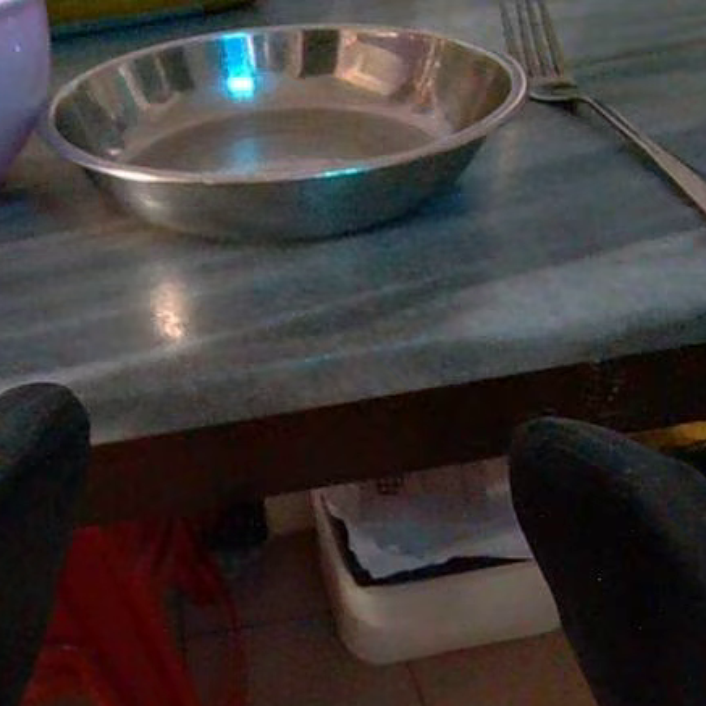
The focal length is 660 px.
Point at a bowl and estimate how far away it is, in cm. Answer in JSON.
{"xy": [320, 130], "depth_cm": 24.7}
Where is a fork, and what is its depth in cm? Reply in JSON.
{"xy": [532, 41], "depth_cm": 31.3}
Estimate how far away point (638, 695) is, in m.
0.069
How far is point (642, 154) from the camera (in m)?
0.218
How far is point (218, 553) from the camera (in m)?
0.959
